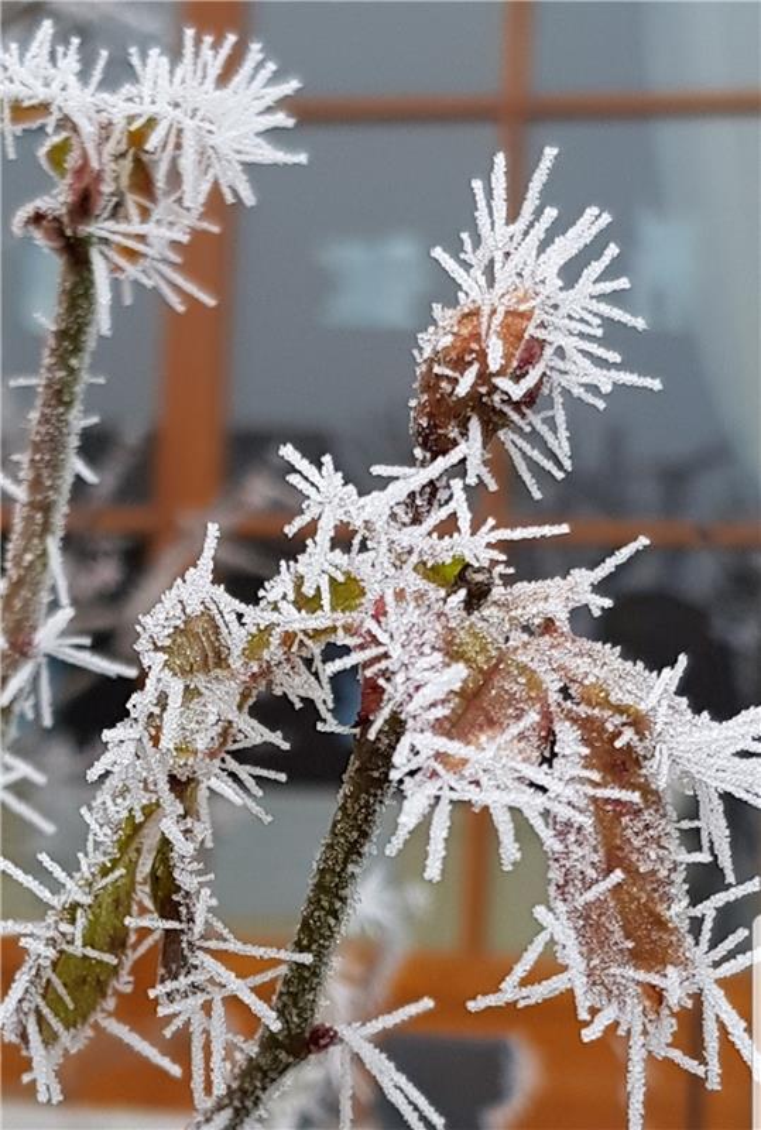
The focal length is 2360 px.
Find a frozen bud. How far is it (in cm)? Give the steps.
Pixel: (473, 375)
Opposite edges: (422, 449), (524, 300)
Size in pixels = sqrt((524 - 422)**2 + (449 - 300)**2) = 181 px
True size ~ 1.6 cm
Depth = focal length * true size / size in pixels = 2360 * 1.6 / 181 = 20.9 cm
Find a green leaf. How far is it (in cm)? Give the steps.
Pixel: (98, 935)
Opposite edges: (52, 1043), (151, 805)
Size in pixels = sqrt((151 - 52)**2 + (1043 - 805)**2) = 258 px
True size ~ 2.5 cm
Depth = focal length * true size / size in pixels = 2360 * 2.5 / 258 = 22.9 cm
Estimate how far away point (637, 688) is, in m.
0.212
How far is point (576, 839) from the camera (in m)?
0.206
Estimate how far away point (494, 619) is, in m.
0.214
